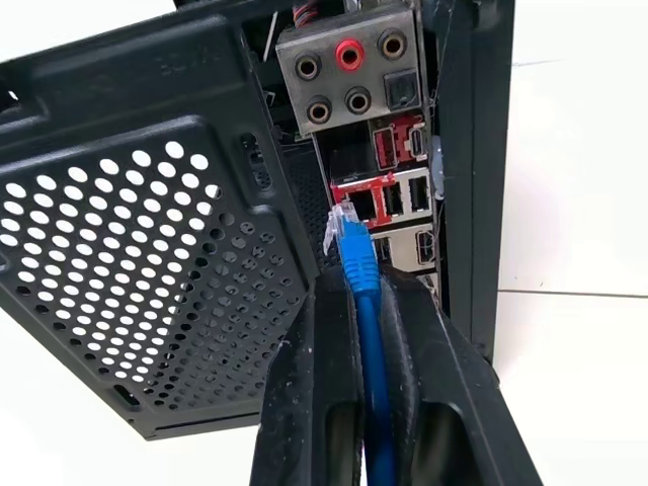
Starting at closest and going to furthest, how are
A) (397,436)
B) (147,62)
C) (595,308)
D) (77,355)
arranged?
(397,436) → (147,62) → (77,355) → (595,308)

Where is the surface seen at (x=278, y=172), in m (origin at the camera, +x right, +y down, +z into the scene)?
(-0.013, -0.022, 0.127)

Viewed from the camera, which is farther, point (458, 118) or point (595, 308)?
point (595, 308)

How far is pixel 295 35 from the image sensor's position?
105mm

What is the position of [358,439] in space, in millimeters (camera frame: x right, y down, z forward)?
(6, 30, 60)

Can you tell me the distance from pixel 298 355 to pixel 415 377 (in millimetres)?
19

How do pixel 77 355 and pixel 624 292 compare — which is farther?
pixel 624 292

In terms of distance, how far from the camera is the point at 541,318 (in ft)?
0.718

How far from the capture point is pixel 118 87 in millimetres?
108

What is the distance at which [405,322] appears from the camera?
2.70 inches

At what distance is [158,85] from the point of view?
0.355ft

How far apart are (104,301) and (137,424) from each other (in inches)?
3.58

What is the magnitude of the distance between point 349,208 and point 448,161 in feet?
0.112

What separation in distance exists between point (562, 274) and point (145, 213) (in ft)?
0.749

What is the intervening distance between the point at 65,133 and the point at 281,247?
0.075m

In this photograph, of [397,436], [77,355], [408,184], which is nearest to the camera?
[397,436]

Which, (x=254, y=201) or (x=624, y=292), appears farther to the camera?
(x=624, y=292)

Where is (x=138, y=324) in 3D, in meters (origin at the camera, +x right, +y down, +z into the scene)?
(-0.075, 0.034, 0.164)

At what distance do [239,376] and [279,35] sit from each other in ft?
0.485

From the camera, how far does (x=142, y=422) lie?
0.683 ft

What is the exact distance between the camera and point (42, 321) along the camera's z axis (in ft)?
0.515

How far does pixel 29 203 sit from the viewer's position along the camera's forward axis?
0.415 ft

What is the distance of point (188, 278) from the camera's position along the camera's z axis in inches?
5.97
